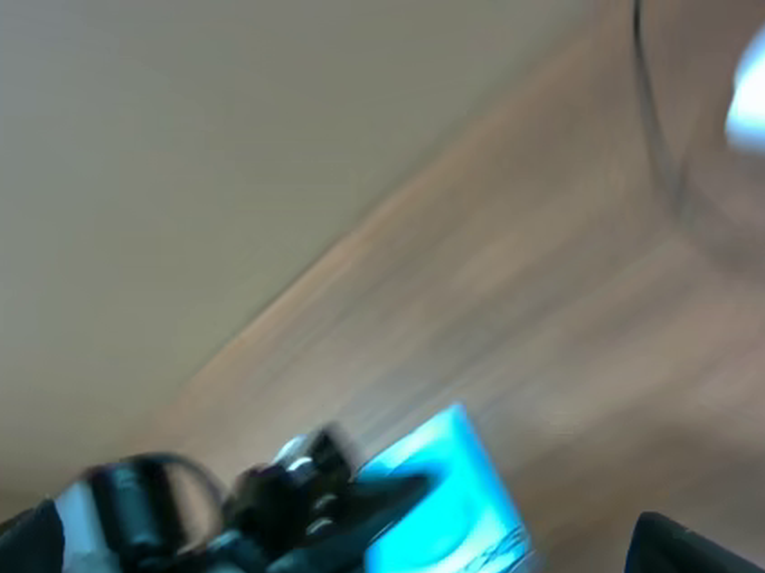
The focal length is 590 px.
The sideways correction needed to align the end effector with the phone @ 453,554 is 4 cm right.
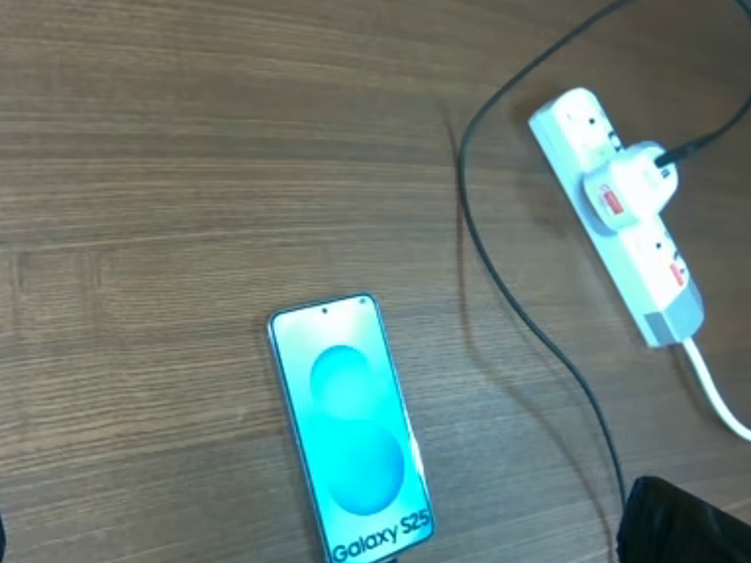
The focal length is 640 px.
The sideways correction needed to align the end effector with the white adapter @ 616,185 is 21 cm right.
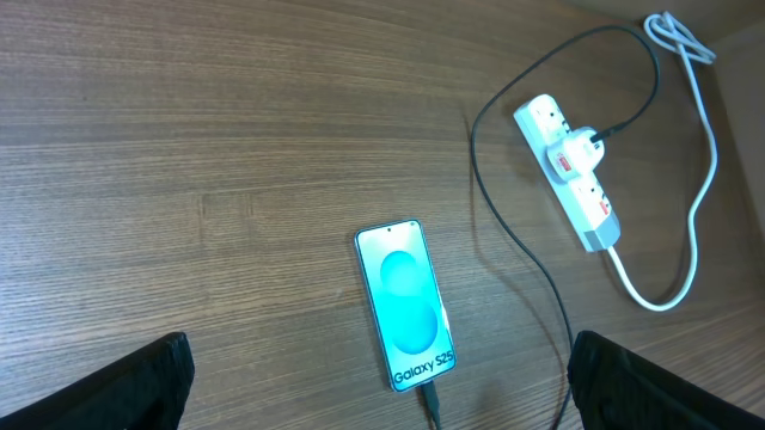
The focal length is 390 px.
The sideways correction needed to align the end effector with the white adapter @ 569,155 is 21 cm right.
